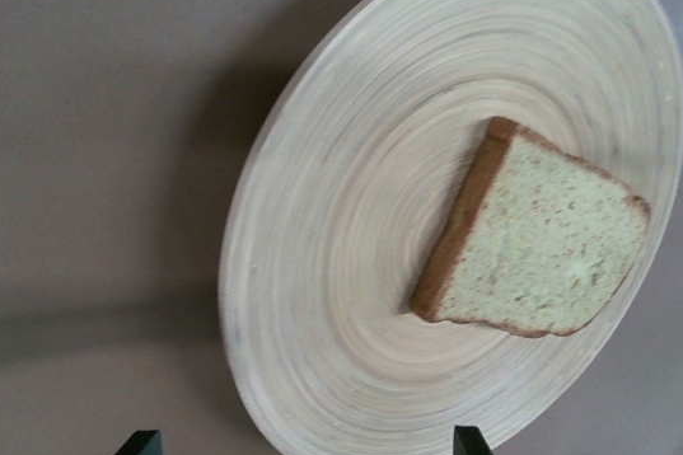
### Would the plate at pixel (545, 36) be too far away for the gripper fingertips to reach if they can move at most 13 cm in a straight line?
Yes

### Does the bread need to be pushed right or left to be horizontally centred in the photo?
Left

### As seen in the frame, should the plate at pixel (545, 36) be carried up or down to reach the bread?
Down

